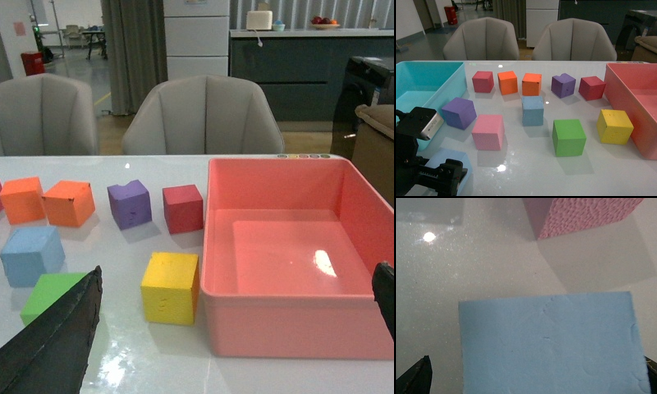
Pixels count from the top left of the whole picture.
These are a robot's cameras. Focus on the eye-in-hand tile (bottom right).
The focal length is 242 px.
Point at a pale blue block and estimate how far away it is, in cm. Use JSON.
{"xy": [553, 365], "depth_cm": 7.3}
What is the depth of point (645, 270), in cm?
15.0
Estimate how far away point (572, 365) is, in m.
0.074
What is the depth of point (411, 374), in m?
0.086
